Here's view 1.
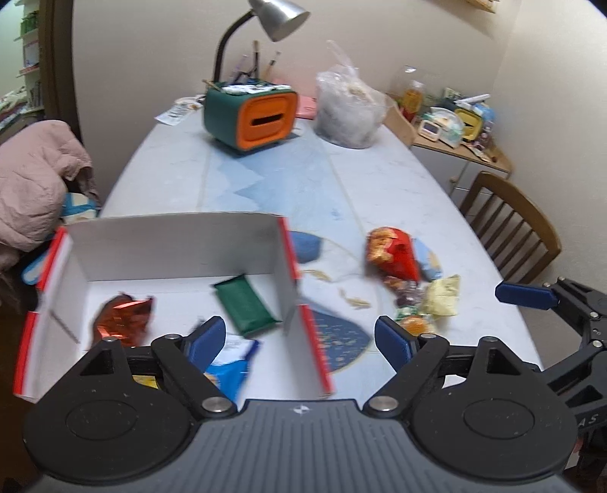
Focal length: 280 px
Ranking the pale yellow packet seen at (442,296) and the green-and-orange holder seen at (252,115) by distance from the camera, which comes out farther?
green-and-orange holder
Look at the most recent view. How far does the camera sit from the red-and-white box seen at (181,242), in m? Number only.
0.323
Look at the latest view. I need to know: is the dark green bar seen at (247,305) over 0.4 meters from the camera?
No
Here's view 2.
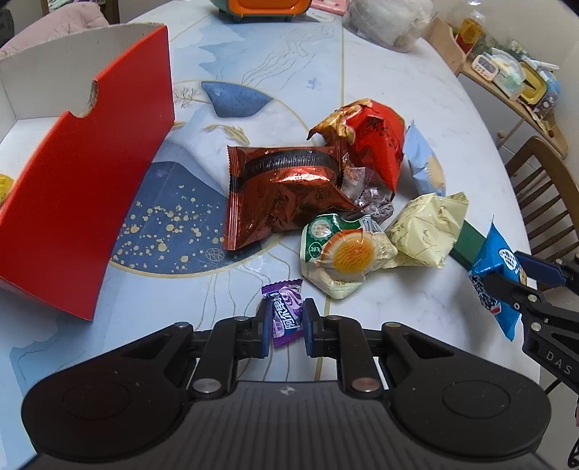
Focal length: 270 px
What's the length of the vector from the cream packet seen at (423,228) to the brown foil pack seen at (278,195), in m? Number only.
0.109
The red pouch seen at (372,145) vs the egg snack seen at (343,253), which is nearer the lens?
egg snack
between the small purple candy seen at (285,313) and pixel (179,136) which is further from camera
pixel (179,136)
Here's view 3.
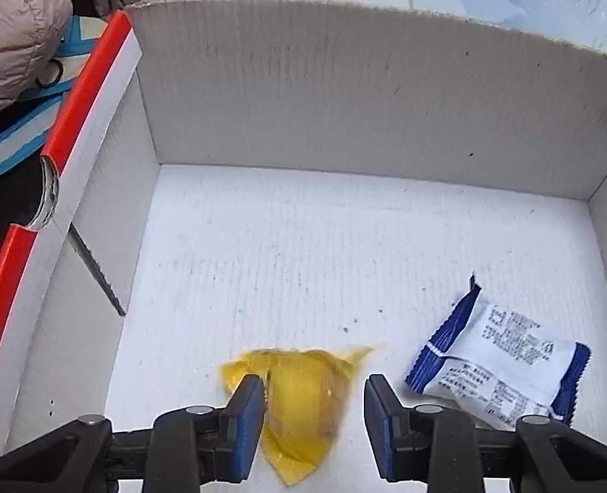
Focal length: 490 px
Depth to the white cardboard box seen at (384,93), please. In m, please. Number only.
0.234
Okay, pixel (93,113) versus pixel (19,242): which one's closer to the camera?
pixel (19,242)
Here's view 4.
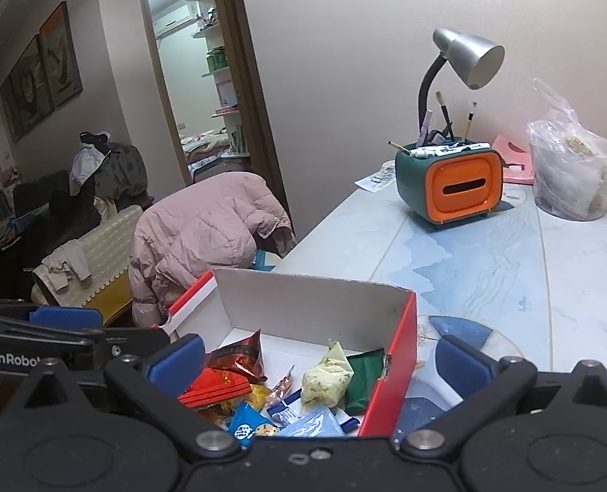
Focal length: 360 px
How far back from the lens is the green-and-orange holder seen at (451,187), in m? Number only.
0.626
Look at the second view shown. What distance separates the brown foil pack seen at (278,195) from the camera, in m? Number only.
0.172
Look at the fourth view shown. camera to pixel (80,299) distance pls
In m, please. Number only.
1.526
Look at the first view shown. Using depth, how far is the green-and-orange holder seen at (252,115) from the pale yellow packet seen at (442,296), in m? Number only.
0.501
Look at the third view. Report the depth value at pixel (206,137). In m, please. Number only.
0.263
